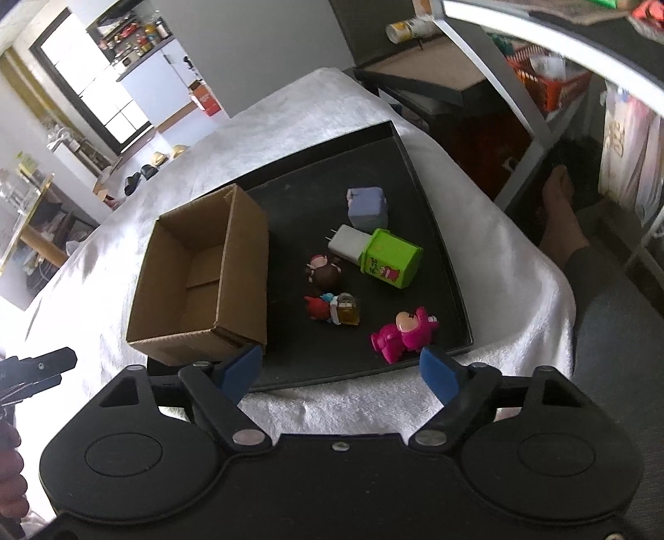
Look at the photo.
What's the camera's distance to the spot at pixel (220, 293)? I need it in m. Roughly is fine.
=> 0.27
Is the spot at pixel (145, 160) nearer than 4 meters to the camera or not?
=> yes
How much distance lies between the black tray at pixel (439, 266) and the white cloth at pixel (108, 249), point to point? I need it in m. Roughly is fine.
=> 0.78
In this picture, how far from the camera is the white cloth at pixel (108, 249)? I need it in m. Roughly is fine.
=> 0.63
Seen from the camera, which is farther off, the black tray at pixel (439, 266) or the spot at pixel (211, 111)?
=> spot at pixel (211, 111)
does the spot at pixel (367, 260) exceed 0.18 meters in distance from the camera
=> yes
